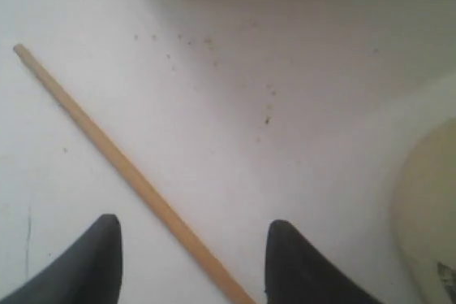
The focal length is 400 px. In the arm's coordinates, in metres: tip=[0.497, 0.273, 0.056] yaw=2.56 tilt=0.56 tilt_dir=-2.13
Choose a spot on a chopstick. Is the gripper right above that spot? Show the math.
Chopstick: pixel (99, 141)
Spot straight below the gripper: (197, 265)
Error right in the picture ≈ -0.049 m
Error up in the picture ≈ 0.058 m
Picture right, in the arm's axes = (cos(yaw), sin(yaw)) = (cos(2.56), sin(2.56)) = (-0.836, 0.549)
Picture up, in the arm's axes = (-sin(yaw), cos(yaw)) = (-0.549, -0.836)
Move = error right × picture right + error up × picture up = -0.049 × (-0.836, 0.549) + 0.058 × (-0.549, -0.836) = (0.009, -0.075) m
Target = tip + move = (0.497, 0.273) + (0.009, -0.075) = (0.506, 0.198) m
Distance to move = √(0.009² + (-0.075)²) = 0.076 m
Lined up (within 0.02 m)? 0.076 ≥ 0.02, so no
